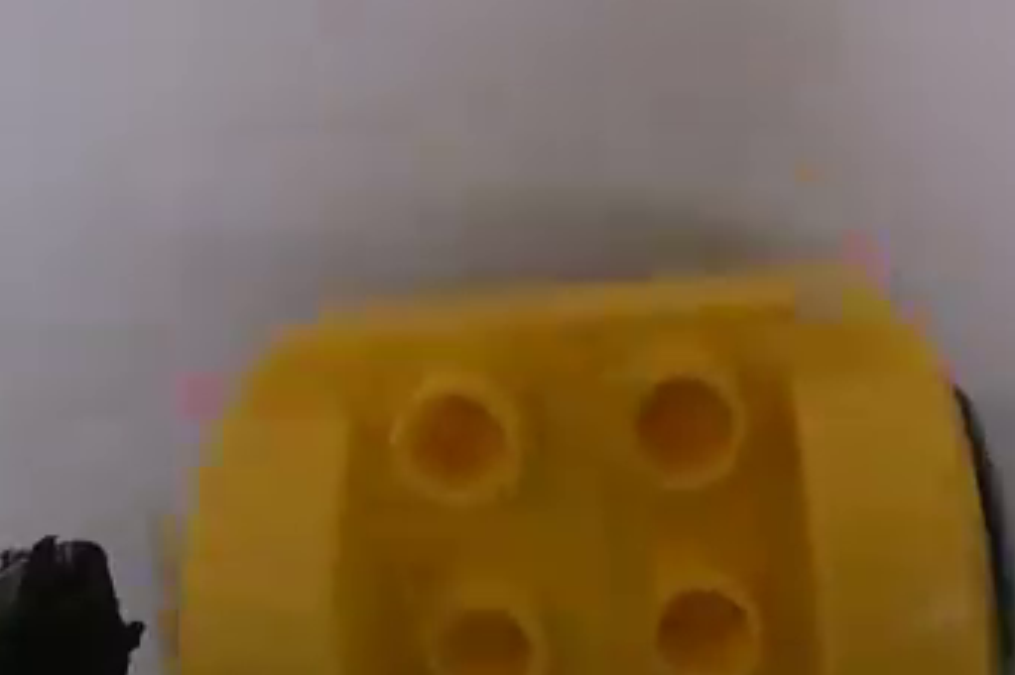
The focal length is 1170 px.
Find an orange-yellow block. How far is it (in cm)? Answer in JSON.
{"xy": [587, 584], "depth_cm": 8.2}
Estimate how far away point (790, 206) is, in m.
0.106
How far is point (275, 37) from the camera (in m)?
0.103
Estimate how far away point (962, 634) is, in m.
0.077
